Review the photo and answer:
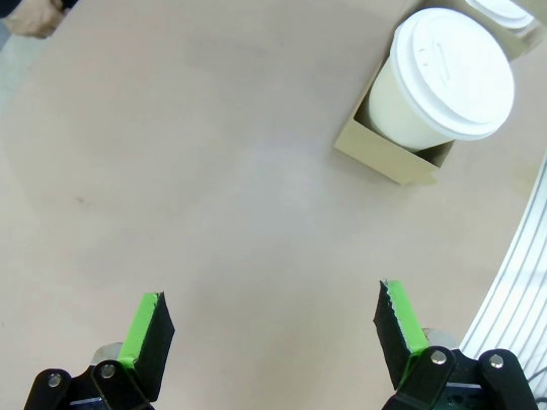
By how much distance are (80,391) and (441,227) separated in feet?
1.195

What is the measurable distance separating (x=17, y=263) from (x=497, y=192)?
562mm

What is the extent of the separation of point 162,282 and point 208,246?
6.1cm

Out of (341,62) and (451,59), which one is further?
(341,62)

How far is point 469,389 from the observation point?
8.4 centimetres

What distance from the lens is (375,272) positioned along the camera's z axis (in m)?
0.360

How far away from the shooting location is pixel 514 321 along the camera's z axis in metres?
0.496

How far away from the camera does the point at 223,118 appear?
36.9 cm

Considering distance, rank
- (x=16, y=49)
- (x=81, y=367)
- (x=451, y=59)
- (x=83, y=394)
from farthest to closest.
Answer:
(x=16, y=49), (x=81, y=367), (x=451, y=59), (x=83, y=394)

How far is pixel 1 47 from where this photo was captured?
126.9 cm

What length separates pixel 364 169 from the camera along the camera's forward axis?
36.7 centimetres

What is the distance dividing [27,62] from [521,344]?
74.29 inches

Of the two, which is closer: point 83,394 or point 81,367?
point 83,394

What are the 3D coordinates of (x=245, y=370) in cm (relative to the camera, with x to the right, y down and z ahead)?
(-2.8, 16.9, 35.1)

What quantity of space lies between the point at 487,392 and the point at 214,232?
0.305 metres

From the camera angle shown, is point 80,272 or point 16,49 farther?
point 16,49

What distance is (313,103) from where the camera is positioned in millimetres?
371

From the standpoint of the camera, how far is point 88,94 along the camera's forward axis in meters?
0.369

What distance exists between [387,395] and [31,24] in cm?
66.0

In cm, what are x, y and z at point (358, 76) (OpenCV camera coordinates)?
(9.2, -13.9, 37.4)

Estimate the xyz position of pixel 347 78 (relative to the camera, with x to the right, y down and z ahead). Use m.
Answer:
(0.080, -0.136, 0.374)

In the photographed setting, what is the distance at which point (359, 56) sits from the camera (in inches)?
14.82

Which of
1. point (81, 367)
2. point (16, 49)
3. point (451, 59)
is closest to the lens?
point (451, 59)
